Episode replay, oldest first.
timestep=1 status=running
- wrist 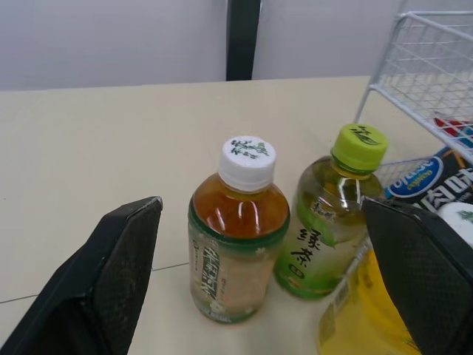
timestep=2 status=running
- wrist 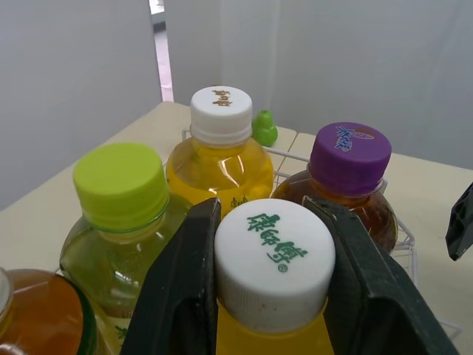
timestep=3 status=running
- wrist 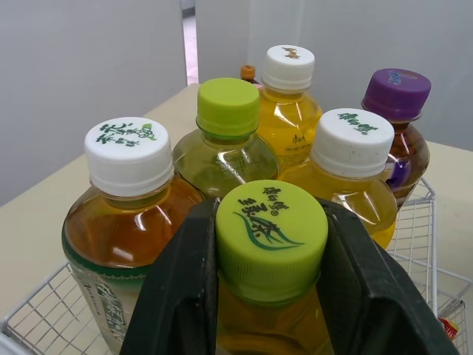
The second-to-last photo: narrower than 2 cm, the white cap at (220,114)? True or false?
False.
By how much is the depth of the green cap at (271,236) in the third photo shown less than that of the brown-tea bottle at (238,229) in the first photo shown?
9.0 cm.
